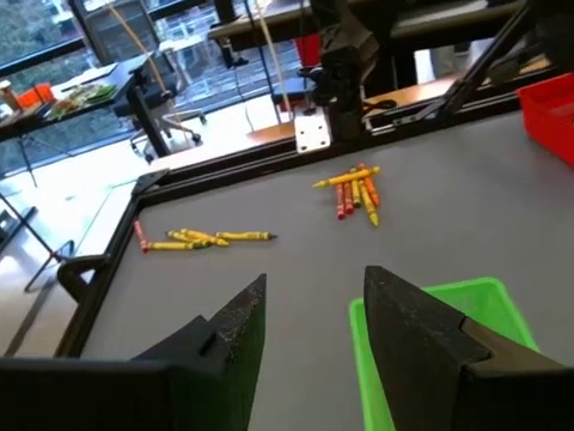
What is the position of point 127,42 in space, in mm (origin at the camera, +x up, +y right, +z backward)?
(1342, -1244, -2953)

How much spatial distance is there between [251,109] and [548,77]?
252.6 cm

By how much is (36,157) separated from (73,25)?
3.909 feet

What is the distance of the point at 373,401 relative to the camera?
259mm

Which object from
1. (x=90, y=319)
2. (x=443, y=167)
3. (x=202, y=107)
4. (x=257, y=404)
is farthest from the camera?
(x=202, y=107)

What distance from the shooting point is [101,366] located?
0.114 feet

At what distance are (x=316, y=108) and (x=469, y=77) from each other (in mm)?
256

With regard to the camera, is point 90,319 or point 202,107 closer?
point 90,319

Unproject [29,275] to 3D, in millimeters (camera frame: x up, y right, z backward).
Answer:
(-349, -1491, -2155)

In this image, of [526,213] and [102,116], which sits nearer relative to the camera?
[526,213]

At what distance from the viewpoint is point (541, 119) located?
18.22 inches

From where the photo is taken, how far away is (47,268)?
2162 millimetres

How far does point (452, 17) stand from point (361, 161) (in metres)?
0.42

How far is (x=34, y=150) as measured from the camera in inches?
129.52

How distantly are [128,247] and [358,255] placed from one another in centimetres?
33.8

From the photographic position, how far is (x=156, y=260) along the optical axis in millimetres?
520

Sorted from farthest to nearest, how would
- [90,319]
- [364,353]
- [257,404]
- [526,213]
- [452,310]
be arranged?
[90,319]
[526,213]
[257,404]
[364,353]
[452,310]

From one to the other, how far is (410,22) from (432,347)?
2.878 ft

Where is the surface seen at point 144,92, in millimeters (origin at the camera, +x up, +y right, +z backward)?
(678, -794, -2112)

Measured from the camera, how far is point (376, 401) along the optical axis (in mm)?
266

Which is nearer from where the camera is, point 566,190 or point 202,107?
point 566,190

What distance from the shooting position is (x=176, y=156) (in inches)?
29.79

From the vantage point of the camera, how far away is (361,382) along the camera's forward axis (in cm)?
25.9
